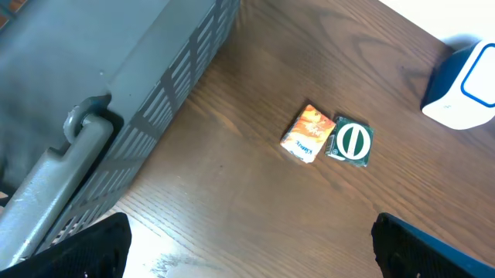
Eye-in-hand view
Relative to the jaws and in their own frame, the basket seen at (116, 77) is 3.5 inches left, 1.4 inches up and 3.9 inches forward.
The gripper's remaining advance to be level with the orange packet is 10.5 inches.
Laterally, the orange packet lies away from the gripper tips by 3.4 inches right.
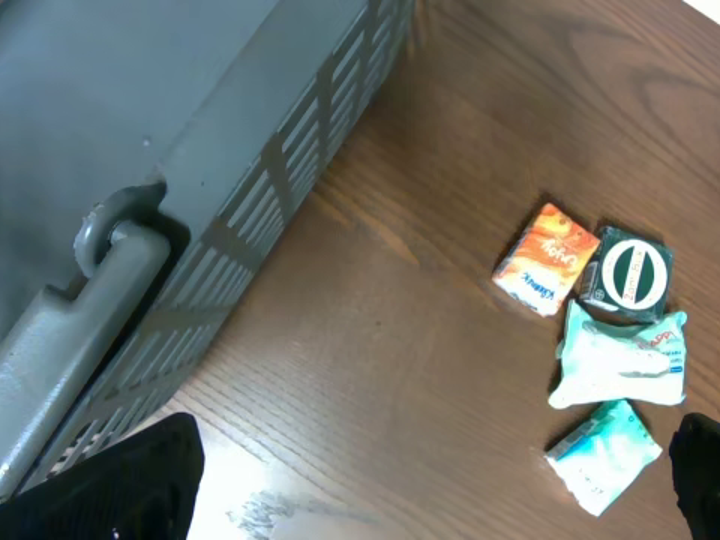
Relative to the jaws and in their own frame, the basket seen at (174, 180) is 2.2 inches left, 1.7 inches up and 1.3 inches forward.
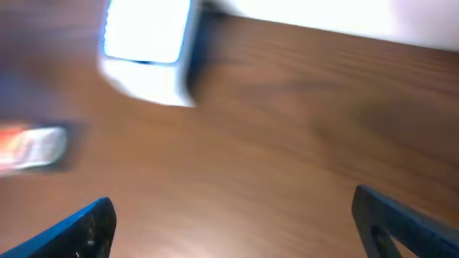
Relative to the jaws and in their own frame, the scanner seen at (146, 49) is 3.7 inches left, 1.7 inches up and 8.1 inches forward.
